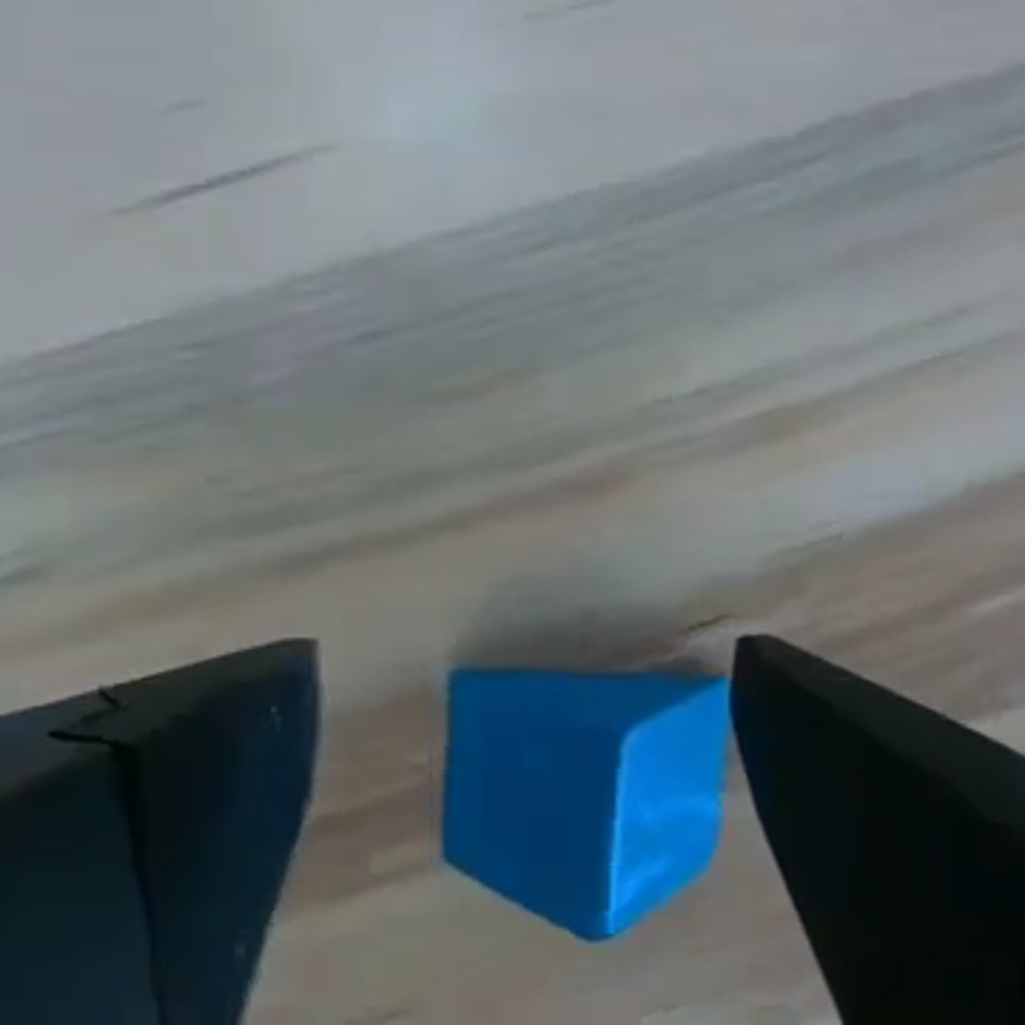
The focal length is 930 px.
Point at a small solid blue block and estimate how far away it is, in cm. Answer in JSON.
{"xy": [582, 750], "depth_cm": 11.7}
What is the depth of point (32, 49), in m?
0.112
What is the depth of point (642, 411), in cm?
12.5
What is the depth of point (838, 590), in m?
0.132
